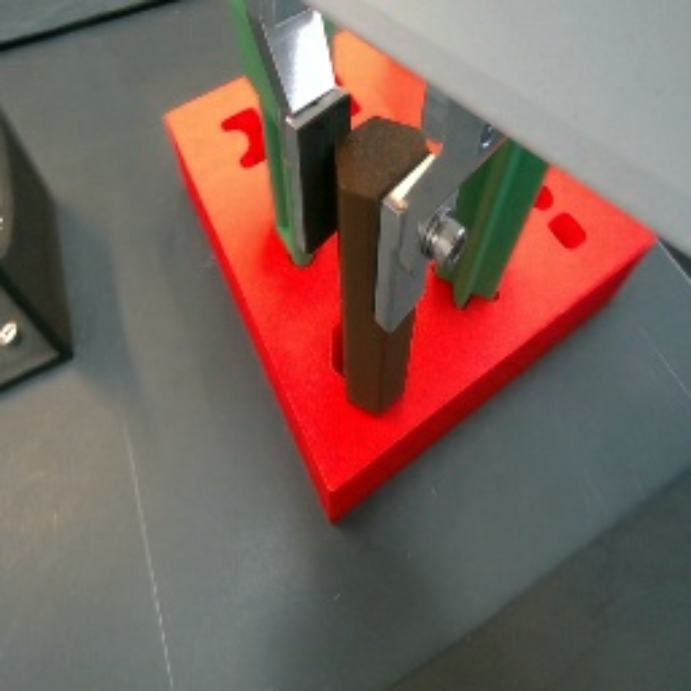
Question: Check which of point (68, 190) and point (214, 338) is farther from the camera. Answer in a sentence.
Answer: The farther one is point (68, 190).

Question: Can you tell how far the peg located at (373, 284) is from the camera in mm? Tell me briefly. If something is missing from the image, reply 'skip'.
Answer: 151 mm from the camera.

